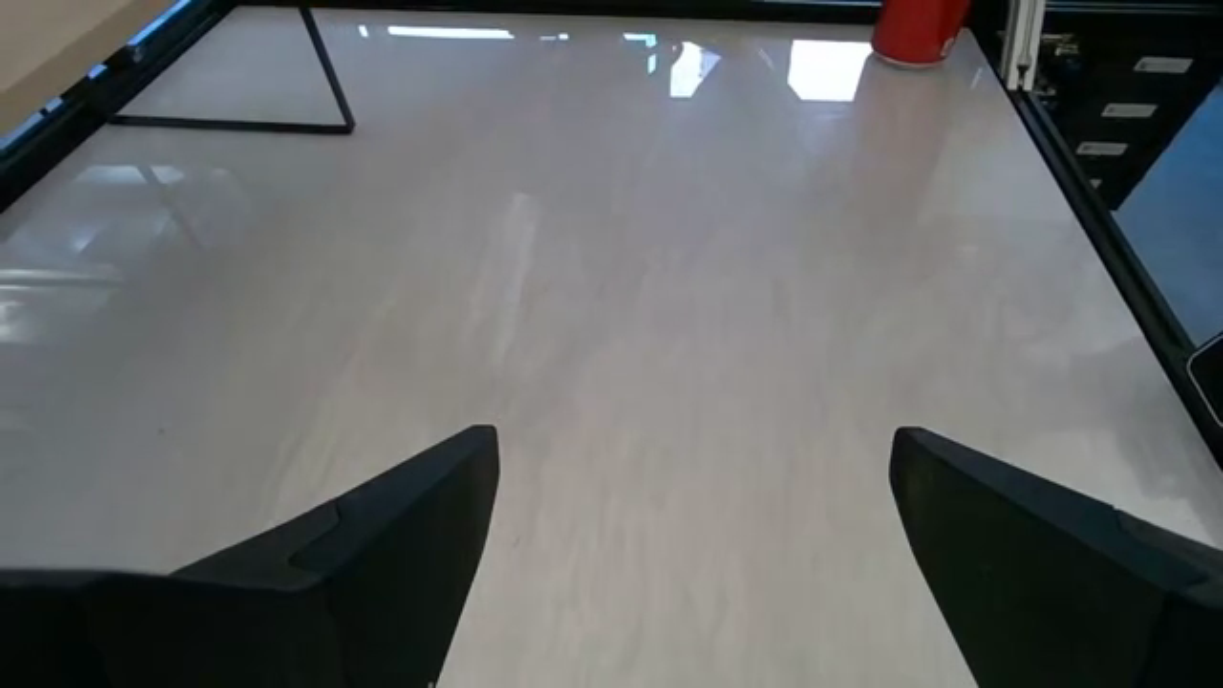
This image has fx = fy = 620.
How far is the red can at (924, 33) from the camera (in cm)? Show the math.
Real size: about 6.5 cm
Edges: (874, 33), (956, 33)
Apparent size = 956 - 874 = 82 px
Depth = focal length * real size / apparent size = 620 * 6.5 / 82 = 49.1 cm
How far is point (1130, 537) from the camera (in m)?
0.065
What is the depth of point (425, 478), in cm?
8.4
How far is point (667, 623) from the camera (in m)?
0.251
